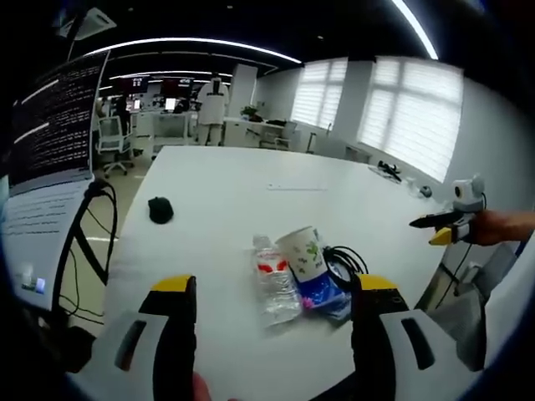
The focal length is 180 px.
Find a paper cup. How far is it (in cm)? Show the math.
Position in the image: (299, 248)
Opposite edges: (288, 262), (319, 247)
Apparent size = sqrt((319 - 288)^2 + (262 - 247)^2) = 34 px
True size: about 5.5 cm
Depth = focal length * true size / apparent size = 180 * 5.5 / 34 = 29.1 cm
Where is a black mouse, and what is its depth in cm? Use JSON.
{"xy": [160, 213], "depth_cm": 35.6}
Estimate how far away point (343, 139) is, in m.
3.196
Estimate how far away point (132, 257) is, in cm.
24.9
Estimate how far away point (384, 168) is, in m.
1.695
